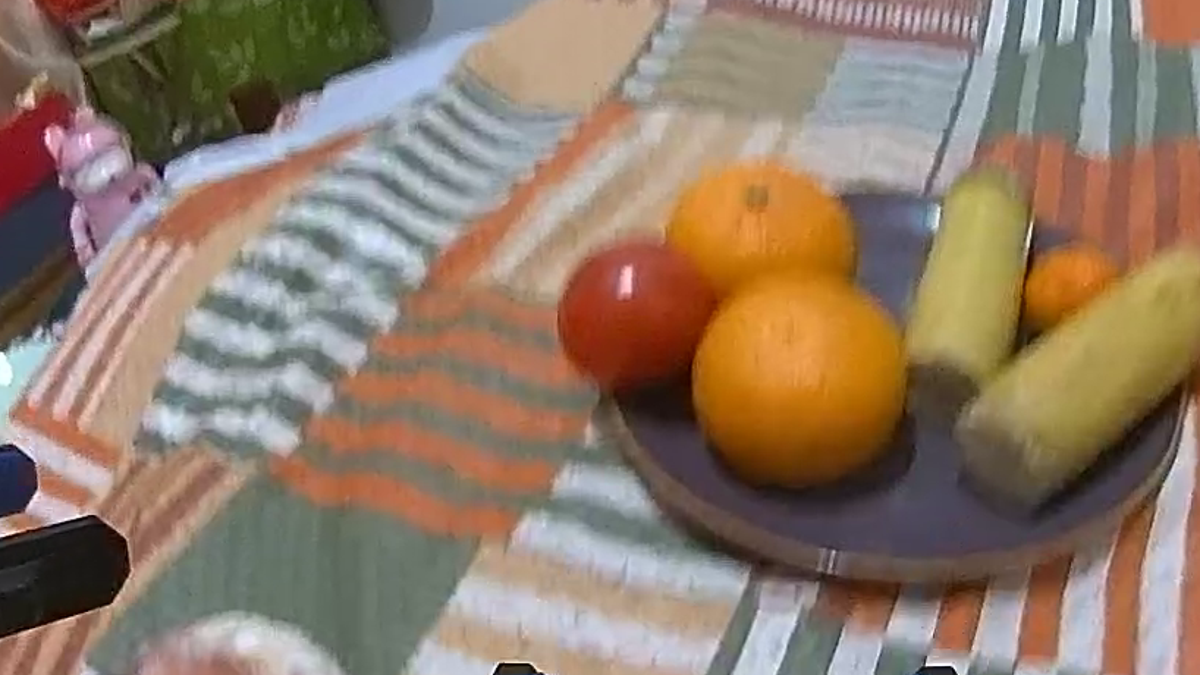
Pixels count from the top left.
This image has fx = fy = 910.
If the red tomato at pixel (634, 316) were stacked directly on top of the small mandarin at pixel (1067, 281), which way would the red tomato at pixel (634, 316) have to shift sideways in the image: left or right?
right
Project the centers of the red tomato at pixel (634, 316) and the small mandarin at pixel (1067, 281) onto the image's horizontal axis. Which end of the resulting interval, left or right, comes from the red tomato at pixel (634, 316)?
left
